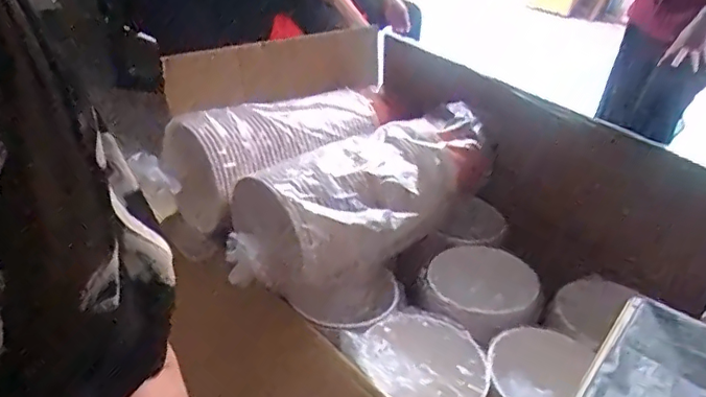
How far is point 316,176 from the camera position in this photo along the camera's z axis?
74.1 centimetres

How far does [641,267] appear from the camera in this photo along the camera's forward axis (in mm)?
1104

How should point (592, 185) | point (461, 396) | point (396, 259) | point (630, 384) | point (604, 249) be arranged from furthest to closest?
point (604, 249), point (592, 185), point (396, 259), point (461, 396), point (630, 384)

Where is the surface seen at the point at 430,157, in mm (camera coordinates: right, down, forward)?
(110, -58, 831)

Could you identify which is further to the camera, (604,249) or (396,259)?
(604,249)

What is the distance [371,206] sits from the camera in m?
0.764

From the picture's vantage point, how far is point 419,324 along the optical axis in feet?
2.567

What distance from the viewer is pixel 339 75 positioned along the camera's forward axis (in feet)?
3.331

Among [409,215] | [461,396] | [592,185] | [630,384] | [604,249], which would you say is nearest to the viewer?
[630,384]

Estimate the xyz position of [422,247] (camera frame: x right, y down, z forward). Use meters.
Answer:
(0.104, 0.073, 0.880)

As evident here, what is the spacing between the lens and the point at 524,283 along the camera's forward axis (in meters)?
0.836

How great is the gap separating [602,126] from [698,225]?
24.6cm

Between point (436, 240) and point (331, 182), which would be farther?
point (436, 240)

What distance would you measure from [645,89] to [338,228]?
0.392m

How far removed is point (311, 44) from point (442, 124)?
279 mm

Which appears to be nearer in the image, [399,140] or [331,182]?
[331,182]

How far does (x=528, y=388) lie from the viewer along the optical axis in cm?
73.6

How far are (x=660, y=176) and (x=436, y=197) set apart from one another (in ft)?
1.075

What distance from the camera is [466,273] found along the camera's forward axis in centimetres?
87.4

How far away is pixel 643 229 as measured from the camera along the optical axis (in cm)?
102.2

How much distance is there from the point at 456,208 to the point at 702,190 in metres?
0.348

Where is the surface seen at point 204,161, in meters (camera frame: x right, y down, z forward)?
(-0.202, -0.050, 0.801)

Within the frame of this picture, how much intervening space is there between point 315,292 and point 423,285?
7.84 inches
